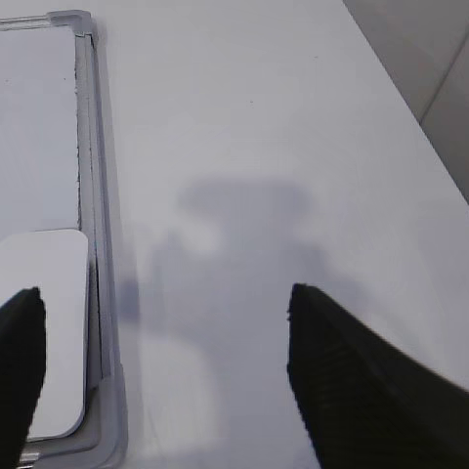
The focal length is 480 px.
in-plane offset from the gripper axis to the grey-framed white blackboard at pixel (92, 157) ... 5.6 cm to the left / 4.8 cm down
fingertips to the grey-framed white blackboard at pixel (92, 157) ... 29.6 cm
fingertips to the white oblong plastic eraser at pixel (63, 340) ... 16.5 cm
